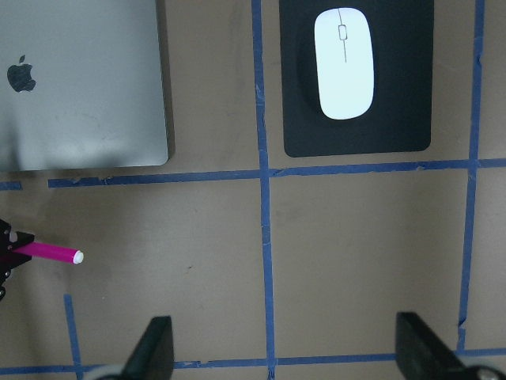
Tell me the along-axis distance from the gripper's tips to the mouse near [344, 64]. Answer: Close to 236 mm.
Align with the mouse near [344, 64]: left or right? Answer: Right for the mouse near [344, 64].
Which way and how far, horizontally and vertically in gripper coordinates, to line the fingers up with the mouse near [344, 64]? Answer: Move the gripper 79 mm right and 161 mm up.
